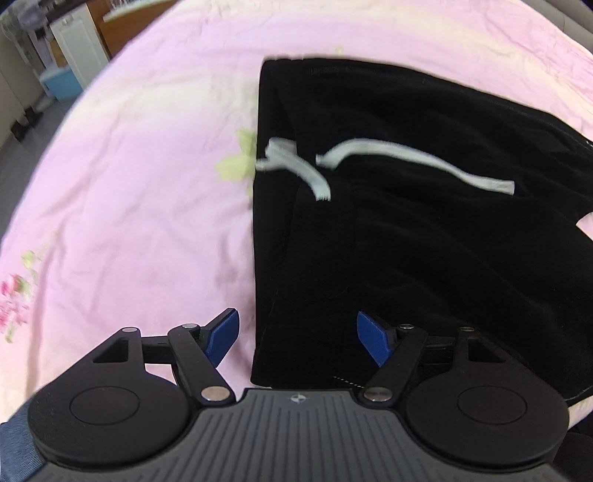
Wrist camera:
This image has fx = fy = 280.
**Question:** How much distance separates the camera from the black pants at <426, 241> (millimeters)? Number only. If something is missing from the image, reply "unknown".
**Answer:** 199

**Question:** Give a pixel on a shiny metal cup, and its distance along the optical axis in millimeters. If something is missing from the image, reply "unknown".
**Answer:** unknown

**Question:** Any pink floral bedspread in view? Return a boolean.
**Answer:** true

**Question:** Give a pixel on a white drawstring, and its distance along the optical axis in millimeters. If something is missing from the image, reply "unknown".
**Answer:** <418, 156>, 271 mm

